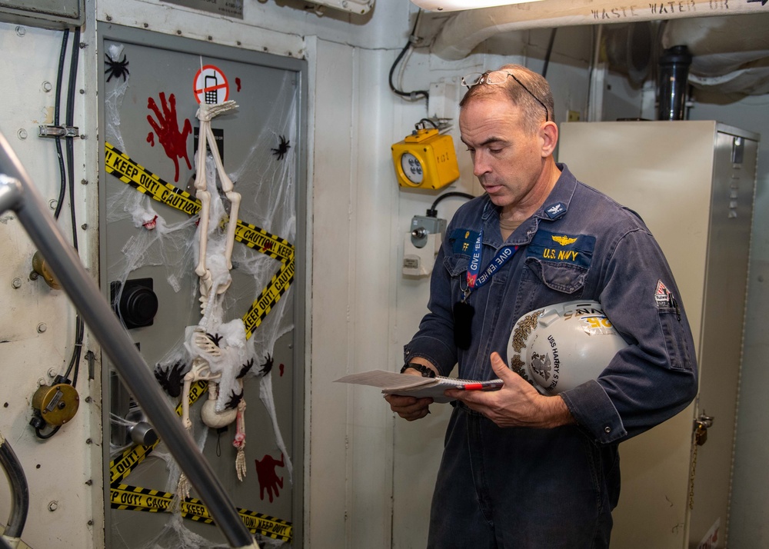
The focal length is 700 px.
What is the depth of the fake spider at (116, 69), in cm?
203.3
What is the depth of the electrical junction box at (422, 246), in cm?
275.0
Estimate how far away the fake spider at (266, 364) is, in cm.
257.6
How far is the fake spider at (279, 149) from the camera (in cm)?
253.3
